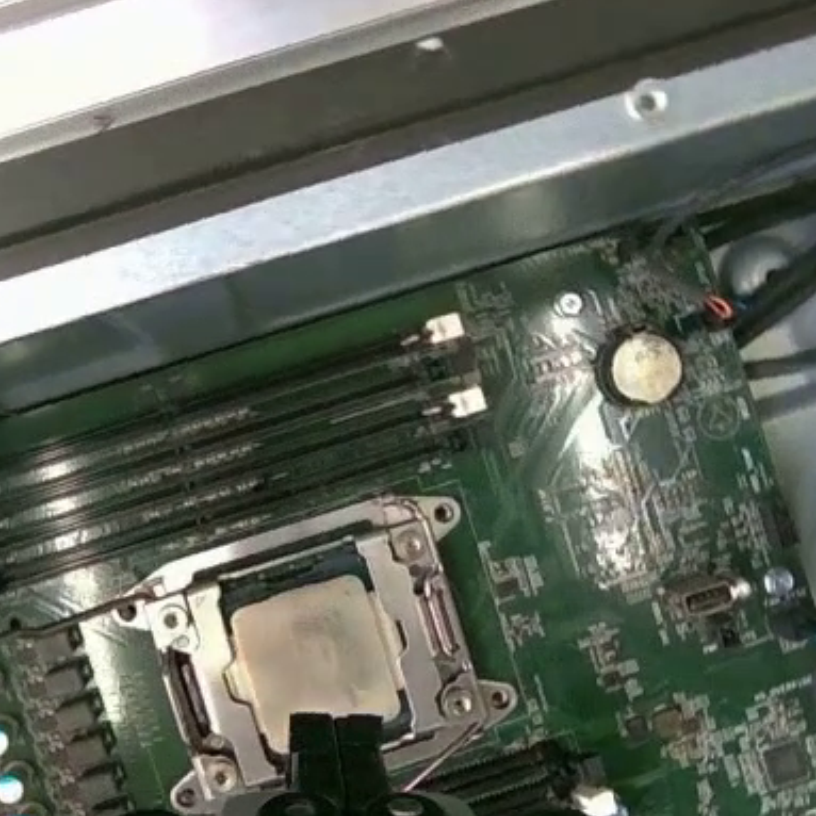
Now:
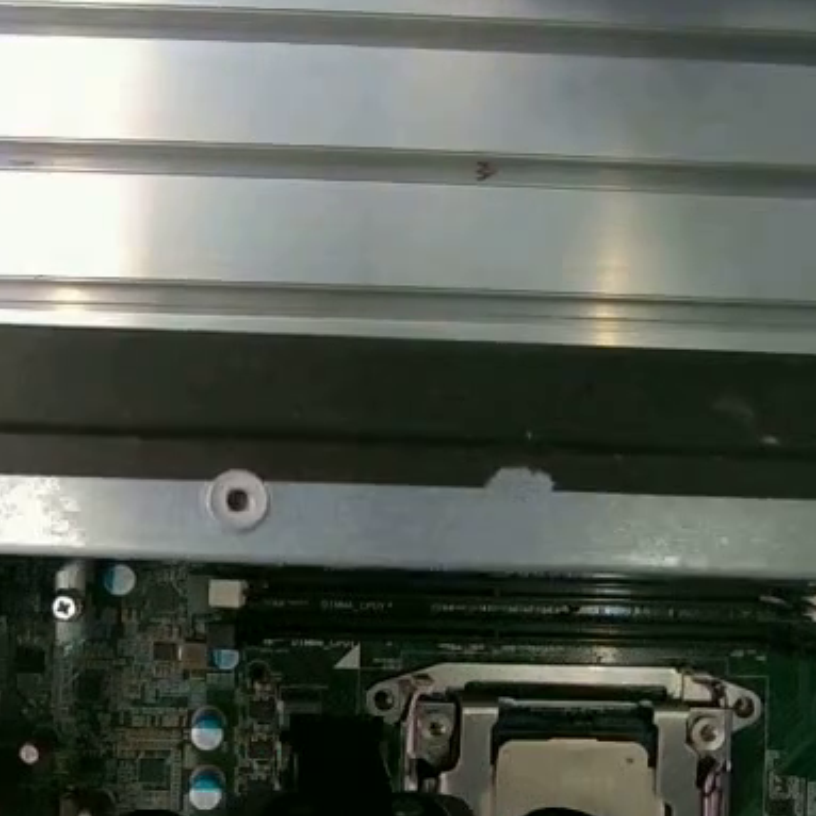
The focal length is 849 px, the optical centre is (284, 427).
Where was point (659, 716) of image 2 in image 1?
[362, 545]
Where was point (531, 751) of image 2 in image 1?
[259, 612]
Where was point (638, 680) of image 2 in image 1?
[341, 521]
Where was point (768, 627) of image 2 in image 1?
[442, 435]
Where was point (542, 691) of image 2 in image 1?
[259, 558]
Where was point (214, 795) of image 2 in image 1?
[2, 740]
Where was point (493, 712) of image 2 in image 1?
[215, 589]
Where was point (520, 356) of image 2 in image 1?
moved
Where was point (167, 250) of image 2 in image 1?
out of view
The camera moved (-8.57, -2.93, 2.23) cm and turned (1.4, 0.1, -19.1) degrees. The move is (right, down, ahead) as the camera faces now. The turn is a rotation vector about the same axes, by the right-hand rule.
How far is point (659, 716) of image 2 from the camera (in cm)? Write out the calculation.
In image 1: (362, 545)
Lens distortion: small
Corrected for the turn = (362, 545) rotated by (-1.4, -0.1, 19.1) degrees = (314, 585)
Parallax in x = 314 − 659 = -345 px
Pixels from centre = 314 − 284 = 30 px
Depth = (focal length × move right − pixels from centre × move ahead) / parallax = (849 × (-8.57) − 30 × 2.23) / (-345) = (-7275.93 − 66.9) / (-345) = -7342.83 / (-345) = 21.3 cm
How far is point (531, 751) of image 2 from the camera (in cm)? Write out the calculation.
In image 1: (259, 612)
Lens distortion: small
Corrected for the turn = (259, 612) rotated by (-1.4, -0.1, 19.1) degrees = (194, 615)
Parallax in x = 194 − 531 = -337 px
Pixels from centre = 194 − 284 = -90 px
Depth = (focal length × move right − pixels from centre × move ahead) / parallax = (849 × (-8.57) − (-90) × 2.23) / (-337) = (-7275.93 − (-200.7)) / (-337) = -7075.23 / (-337) = 21.0 cm
